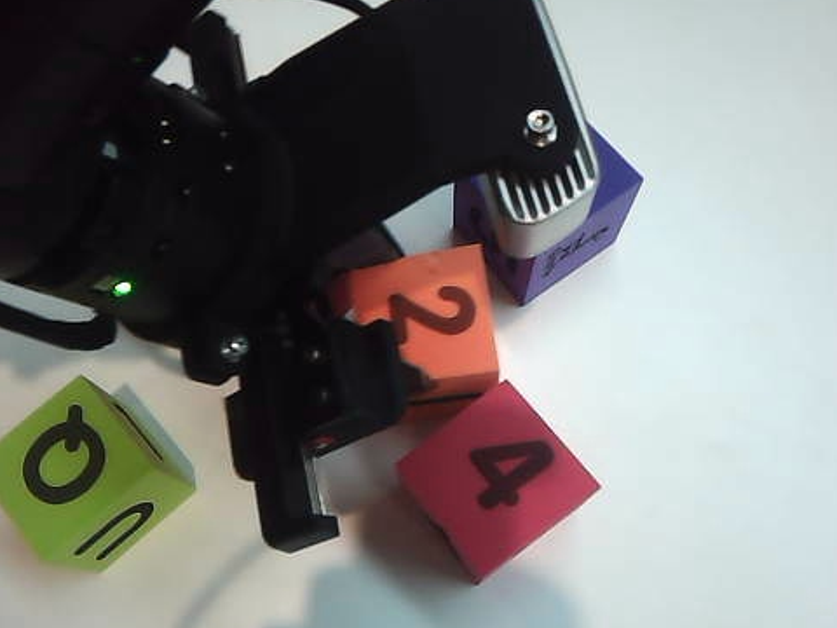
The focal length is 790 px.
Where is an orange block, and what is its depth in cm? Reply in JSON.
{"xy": [433, 295], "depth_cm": 29.3}
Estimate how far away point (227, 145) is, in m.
0.195
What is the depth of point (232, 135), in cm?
19.8
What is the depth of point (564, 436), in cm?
32.6
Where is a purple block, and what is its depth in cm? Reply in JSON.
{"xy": [534, 274], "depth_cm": 31.6}
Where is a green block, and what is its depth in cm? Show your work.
Position in the image: (84, 478)
Edge pixels: (34, 411), (139, 537)
Span in pixels = sqrt((139 - 34)**2 + (537 - 411)**2) = 164 px
True span ~ 6.5 cm
Distance = focal length * true span / span in pixels = 790 * 6.5 / 164 = 31.3 cm
